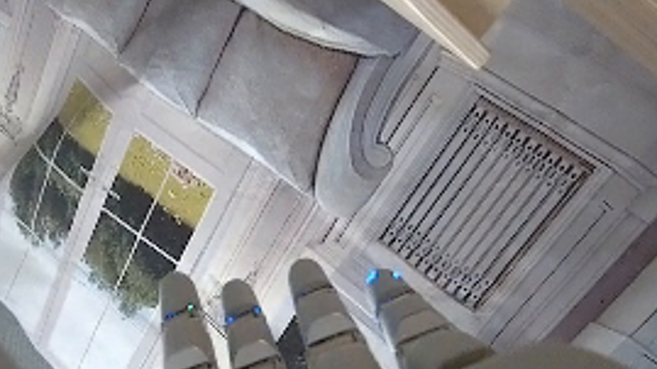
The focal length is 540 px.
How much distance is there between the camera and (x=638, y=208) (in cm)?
64.9

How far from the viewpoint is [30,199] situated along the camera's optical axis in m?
0.848

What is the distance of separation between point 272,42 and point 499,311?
1.328 ft

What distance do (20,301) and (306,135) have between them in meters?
0.590

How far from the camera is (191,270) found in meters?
0.793

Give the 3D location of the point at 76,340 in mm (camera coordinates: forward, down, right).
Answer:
(843, 243, -430)

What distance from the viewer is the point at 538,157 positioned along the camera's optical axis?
672mm

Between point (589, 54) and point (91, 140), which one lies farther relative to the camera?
point (91, 140)

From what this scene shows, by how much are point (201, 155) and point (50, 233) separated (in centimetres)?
31.1

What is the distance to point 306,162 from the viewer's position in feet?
2.419

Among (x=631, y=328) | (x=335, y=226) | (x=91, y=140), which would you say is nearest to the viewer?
(x=631, y=328)

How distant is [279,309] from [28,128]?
0.550m

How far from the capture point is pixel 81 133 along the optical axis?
0.809m

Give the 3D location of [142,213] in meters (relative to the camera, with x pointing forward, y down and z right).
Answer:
(0.795, 0.038, -0.283)

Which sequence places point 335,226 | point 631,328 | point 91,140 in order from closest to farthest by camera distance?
point 631,328
point 335,226
point 91,140

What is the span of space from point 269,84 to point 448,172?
0.241 metres

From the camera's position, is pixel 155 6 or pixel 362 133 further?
pixel 155 6

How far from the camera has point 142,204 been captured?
0.793 metres

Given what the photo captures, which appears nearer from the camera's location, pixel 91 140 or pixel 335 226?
pixel 335 226

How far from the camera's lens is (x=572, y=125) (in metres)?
0.664

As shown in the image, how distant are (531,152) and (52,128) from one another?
2.264 ft

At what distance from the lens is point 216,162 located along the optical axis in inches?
30.20

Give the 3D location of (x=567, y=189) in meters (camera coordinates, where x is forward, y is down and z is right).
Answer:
(0.666, 0.012, 0.240)
